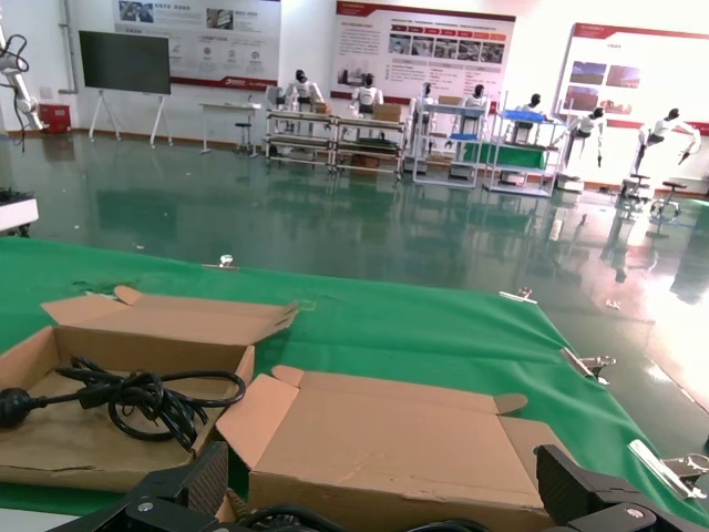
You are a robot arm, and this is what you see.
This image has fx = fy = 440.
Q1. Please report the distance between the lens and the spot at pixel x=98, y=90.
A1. 6.06 metres

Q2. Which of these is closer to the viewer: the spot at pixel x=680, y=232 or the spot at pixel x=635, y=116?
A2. the spot at pixel x=680, y=232

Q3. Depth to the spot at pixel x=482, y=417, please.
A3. 0.47 metres

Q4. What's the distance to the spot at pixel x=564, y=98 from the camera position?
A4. 5.84 metres

